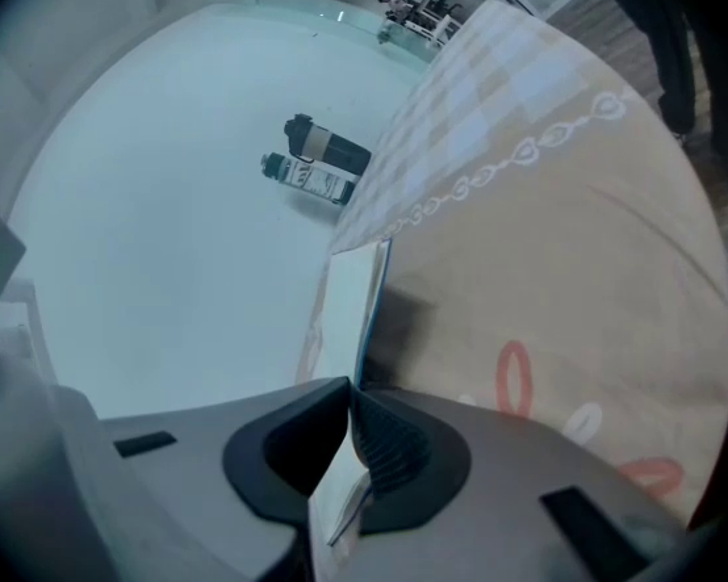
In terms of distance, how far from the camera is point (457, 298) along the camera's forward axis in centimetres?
10.0

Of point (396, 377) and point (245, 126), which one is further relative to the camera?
point (245, 126)

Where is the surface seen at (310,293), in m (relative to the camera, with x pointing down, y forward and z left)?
(0.008, 0.522, 0.144)

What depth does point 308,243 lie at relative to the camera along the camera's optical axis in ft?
1.733

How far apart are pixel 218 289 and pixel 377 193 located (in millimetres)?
444

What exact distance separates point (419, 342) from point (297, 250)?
0.475m

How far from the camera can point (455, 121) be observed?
129mm

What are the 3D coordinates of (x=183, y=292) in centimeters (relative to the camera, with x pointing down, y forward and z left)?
(0.9, 39.0, 45.9)

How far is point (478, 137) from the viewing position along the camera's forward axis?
0.336 ft

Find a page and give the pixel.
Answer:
(356, 304)

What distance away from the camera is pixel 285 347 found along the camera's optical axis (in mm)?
488

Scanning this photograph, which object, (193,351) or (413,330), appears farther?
(193,351)

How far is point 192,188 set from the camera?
1.309ft

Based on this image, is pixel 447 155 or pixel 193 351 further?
pixel 193 351

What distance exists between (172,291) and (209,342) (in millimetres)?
166

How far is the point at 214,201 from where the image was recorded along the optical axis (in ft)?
1.402

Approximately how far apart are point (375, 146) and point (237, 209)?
1.304 ft

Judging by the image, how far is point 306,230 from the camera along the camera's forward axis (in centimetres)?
52.9
